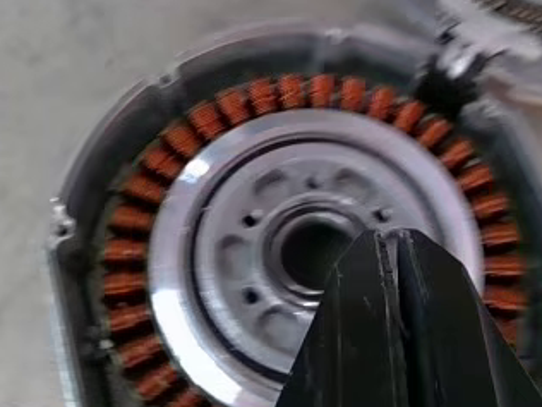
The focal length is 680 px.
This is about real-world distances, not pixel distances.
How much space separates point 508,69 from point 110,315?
88 millimetres

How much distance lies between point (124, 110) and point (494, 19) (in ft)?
0.263

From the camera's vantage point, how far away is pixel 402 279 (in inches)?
3.34

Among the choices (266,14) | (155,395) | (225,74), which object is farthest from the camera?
(266,14)

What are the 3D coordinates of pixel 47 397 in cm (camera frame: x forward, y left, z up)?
(12.9, 4.1, -3.5)

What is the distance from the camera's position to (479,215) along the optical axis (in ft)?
0.419

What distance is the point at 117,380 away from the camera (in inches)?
4.51

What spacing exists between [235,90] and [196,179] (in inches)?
0.89

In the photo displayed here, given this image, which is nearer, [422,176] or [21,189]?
[422,176]

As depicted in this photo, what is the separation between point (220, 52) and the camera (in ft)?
0.444

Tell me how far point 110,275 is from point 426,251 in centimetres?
5.8

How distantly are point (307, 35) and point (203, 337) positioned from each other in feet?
0.211

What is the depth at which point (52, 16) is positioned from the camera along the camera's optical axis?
0.544 ft

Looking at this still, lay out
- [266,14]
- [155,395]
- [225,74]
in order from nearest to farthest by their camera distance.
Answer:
[155,395], [225,74], [266,14]

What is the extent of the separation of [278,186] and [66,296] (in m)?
0.041

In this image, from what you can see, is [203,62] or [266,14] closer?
[203,62]

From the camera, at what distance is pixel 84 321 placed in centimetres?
11.6

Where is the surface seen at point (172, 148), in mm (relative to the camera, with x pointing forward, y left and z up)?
(130, 19, 11)

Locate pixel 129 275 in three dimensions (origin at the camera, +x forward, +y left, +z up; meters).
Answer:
(0.120, 0.024, -0.012)

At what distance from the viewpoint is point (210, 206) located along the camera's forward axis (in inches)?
4.81

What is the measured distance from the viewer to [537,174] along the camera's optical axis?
128mm

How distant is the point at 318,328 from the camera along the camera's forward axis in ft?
0.249
